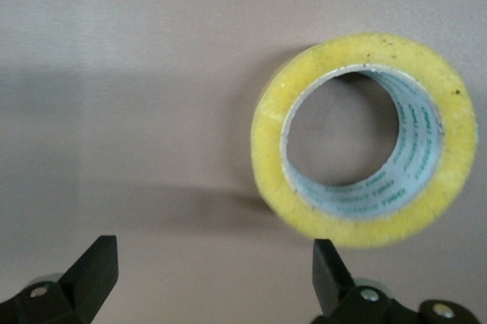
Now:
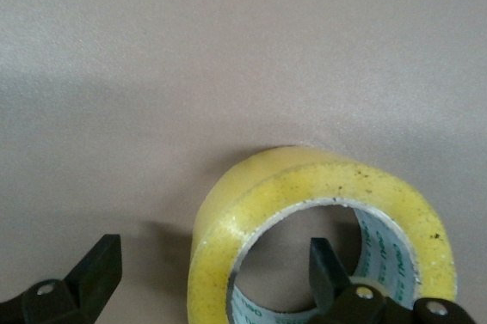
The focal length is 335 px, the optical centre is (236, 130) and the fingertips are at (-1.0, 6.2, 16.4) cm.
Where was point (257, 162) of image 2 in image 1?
[300, 52]
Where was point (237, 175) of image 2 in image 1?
[285, 62]
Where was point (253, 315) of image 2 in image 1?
[306, 182]
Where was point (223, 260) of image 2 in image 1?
[276, 119]
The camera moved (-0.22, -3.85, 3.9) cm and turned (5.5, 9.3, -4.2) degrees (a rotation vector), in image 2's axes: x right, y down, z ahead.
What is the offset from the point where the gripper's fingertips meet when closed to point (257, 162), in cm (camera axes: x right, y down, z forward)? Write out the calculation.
In image 1: (300, 52)
Lens distortion: small
Without the rotation = (300, 52) rotated by (-5.5, -9.3, 4.2) degrees = (248, 89)
Shift in y = 89 - 162 = -73 px
Pixels from centre = 89 - 130 = -41 px
Depth = (focal length * move down - pixels from centre * move ahead) / shift = (335 * (-3.85) - (-41) * 3.9) / (-73) = (-1289.75 - (-159.9)) / (-73) = -1129.85 / (-73) = 15.5 cm
Right of the camera = (x - centre x) * depth / focal length = (257 - 236) * 15.5 / 335 = 1.0 cm
Down from the camera = (y - centre y) * depth / focal length = (162 - 130) * 15.5 / 335 = 1.5 cm
From the fingertips = (right, down, depth) - fingertips = (1.0, 1.5, 15.5) - (-1.0, 6.2, 16.4) = (2.0, -4.7, -0.9) cm
If I closed now, would that point be between the fingertips? no
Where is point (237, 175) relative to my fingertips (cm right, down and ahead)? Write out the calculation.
In image 1: (285, 62)
Lens distortion: small
Without the rotation = (285, 62) rotated by (-5.5, -9.3, 4.2) degrees = (234, 97)
Shift in y = 97 - 175 = -78 px
Pixels from centre = 97 - 130 = -33 px
Depth = (focal length * move down - pixels from centre * move ahead) / shift = (335 * (-3.85) - (-33) * 3.9) / (-78) = (-1289.75 - (-128.7)) / (-78) = -1161.05 / (-78) = 14.9 cm
Right of the camera = (x - centre x) * depth / focal length = (237 - 236) * 14.9 / 335 = 0.0 cm
Down from the camera = (y - centre y) * depth / focal length = (175 - 130) * 14.9 / 335 = 2.0 cm
From the fingertips = (right, down, depth) - fingertips = (0.0, 2.0, 14.9) - (-1.0, 6.2, 16.4) = (1.0, -4.2, -1.5) cm
If I closed now, would that point be between the fingertips? no
